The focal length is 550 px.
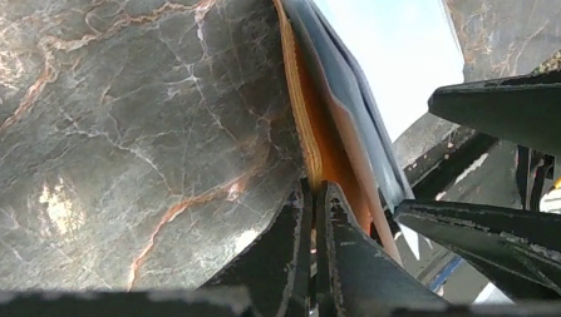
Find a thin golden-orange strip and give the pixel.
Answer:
[295, 85]

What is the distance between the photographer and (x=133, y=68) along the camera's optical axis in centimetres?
16.0

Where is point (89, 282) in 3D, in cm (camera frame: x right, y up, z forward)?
(-5.6, -3.7, 16.8)

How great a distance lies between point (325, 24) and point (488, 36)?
175 millimetres

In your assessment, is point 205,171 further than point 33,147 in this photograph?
Yes

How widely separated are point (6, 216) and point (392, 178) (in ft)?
0.377

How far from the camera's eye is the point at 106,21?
15.1cm

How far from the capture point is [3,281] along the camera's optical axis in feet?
0.492

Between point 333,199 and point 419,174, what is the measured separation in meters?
0.193

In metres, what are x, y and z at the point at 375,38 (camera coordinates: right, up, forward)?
(0.039, 0.050, 0.219)

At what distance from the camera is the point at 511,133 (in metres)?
0.194

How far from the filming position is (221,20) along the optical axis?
0.581 feet

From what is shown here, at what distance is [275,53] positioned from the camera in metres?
0.197

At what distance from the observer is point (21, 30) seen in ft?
0.448

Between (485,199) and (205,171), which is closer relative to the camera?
(205,171)

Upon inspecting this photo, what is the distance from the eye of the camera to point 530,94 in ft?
0.563

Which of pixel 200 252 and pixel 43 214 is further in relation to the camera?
pixel 200 252
